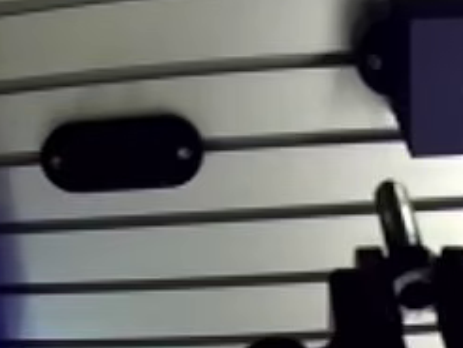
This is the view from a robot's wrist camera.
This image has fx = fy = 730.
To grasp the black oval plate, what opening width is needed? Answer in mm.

It's about 43 millimeters across.

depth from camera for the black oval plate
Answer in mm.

About 434 millimeters from the camera.

